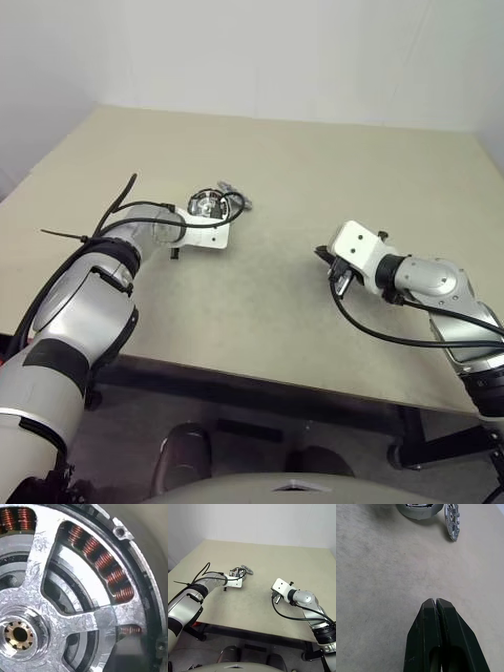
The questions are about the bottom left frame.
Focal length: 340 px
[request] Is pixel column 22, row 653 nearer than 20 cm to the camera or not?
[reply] Yes.
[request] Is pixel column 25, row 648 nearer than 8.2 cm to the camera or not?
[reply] No.
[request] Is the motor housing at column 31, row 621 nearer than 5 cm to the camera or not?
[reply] No.
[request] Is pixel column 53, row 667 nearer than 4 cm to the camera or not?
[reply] No.
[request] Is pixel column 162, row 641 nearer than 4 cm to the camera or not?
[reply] No.
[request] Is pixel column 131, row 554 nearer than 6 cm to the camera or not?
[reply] No.
